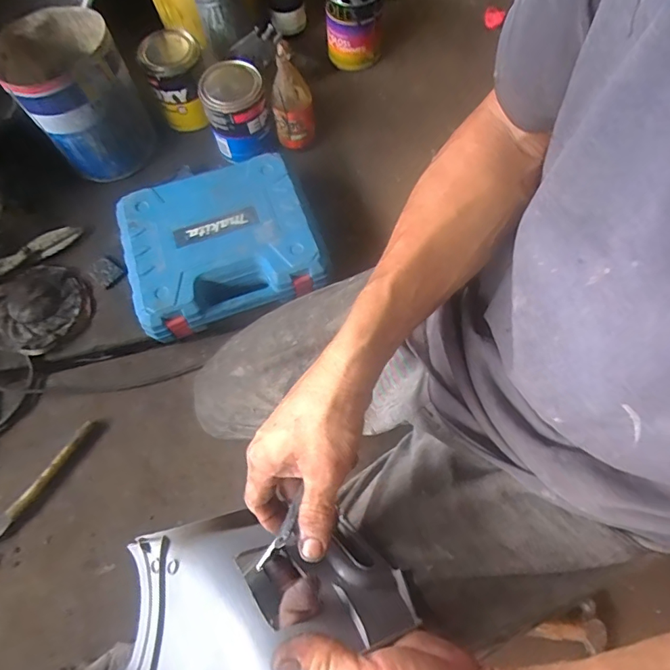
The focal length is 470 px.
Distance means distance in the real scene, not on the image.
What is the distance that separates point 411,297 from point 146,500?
1.672 feet

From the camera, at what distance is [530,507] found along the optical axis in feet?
1.169

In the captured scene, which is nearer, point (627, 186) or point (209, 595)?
point (627, 186)

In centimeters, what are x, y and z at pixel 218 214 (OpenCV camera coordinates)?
(-17.2, -17.8, 69.7)

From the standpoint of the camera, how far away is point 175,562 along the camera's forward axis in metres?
0.347

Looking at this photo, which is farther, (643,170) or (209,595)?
(209,595)

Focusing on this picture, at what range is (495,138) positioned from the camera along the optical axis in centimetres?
33.6

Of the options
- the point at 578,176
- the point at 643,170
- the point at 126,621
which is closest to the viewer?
the point at 643,170

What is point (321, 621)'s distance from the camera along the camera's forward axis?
0.987 ft

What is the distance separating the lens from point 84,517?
0.627 m

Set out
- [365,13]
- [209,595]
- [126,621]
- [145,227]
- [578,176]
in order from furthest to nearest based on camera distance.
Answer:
1. [365,13]
2. [145,227]
3. [126,621]
4. [209,595]
5. [578,176]

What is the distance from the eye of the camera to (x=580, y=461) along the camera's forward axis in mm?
329

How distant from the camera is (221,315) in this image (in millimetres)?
680

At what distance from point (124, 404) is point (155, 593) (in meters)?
0.381

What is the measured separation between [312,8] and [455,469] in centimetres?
91.6

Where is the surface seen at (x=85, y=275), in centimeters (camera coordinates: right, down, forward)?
(-39.2, -9.3, 74.3)

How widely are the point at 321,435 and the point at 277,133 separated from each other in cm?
64.0

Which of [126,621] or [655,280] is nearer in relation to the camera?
[655,280]

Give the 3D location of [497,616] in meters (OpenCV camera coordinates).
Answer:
(0.115, 0.200, 0.337)

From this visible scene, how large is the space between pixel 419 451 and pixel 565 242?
0.725 feet

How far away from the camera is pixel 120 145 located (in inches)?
31.09

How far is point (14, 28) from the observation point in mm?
674

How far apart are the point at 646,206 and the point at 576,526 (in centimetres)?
23.1
